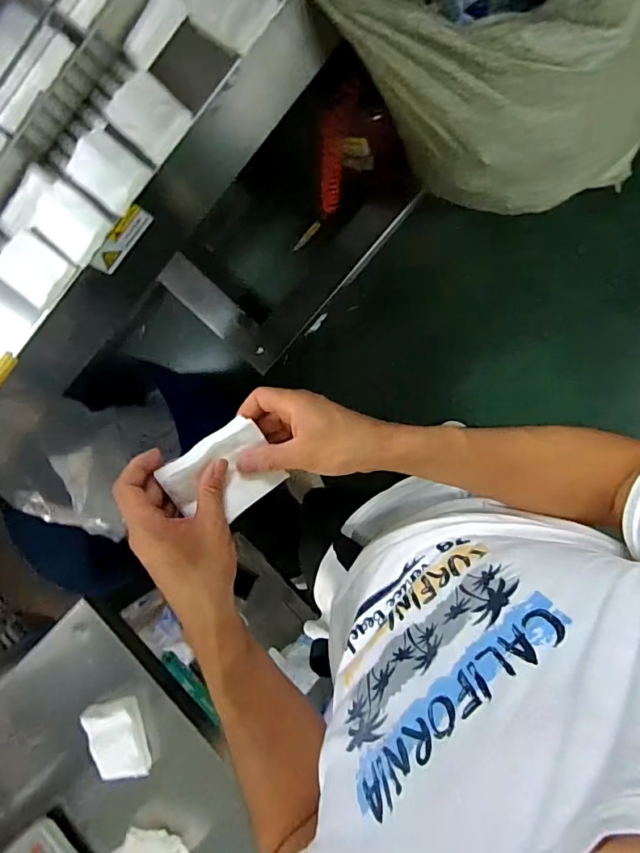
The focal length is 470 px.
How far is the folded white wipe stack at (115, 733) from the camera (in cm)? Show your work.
Edges: (108, 700), (128, 779)
Actual span ≈ 11.5 cm
Span in pixels = sqrt((128 - 108)^2 + (779 - 700)^2) = 81 px
Distance from the camera = focal length * actual span / span in pixels = 470 * 11.5 / 81 = 66.7 cm
